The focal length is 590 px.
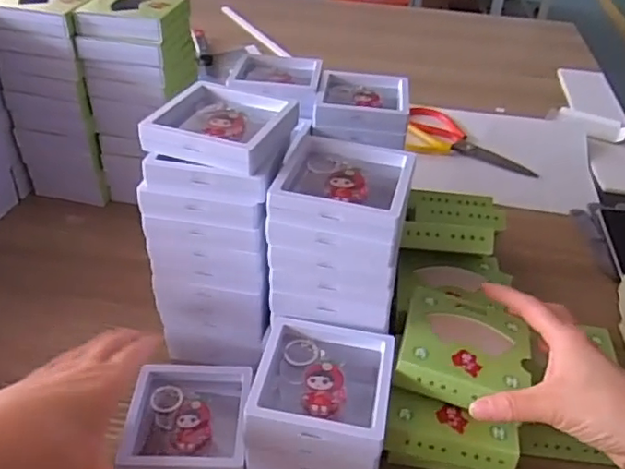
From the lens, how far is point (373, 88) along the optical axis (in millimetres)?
601

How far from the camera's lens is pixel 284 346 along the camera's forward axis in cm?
42.9

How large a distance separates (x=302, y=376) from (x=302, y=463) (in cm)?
5.7

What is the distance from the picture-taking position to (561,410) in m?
0.361

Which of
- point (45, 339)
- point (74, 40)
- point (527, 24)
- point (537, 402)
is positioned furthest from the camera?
point (527, 24)

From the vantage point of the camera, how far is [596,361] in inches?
14.52

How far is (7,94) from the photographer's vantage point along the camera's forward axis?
64.9cm

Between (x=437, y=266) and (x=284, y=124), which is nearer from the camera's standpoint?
(x=284, y=124)

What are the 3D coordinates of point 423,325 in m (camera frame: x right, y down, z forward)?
(0.082, 0.067, 0.435)

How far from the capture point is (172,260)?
45.3 centimetres

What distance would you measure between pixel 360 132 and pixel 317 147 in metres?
0.108

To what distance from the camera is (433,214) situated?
591 millimetres

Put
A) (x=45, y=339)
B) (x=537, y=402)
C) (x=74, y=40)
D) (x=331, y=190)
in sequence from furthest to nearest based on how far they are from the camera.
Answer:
1. (x=74, y=40)
2. (x=45, y=339)
3. (x=331, y=190)
4. (x=537, y=402)

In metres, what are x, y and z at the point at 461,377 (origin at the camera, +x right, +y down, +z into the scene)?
(0.101, 0.097, 0.401)

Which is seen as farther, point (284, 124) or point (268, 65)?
point (268, 65)

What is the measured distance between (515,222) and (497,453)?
41.5 centimetres

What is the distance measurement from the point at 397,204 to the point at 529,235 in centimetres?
40.3

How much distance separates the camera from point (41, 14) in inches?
24.13

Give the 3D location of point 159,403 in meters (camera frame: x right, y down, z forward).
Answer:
(-0.120, 0.133, 0.465)

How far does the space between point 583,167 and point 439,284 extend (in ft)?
1.426

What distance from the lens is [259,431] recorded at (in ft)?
1.231

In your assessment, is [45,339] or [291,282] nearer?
[291,282]

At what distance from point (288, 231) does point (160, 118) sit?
129 mm
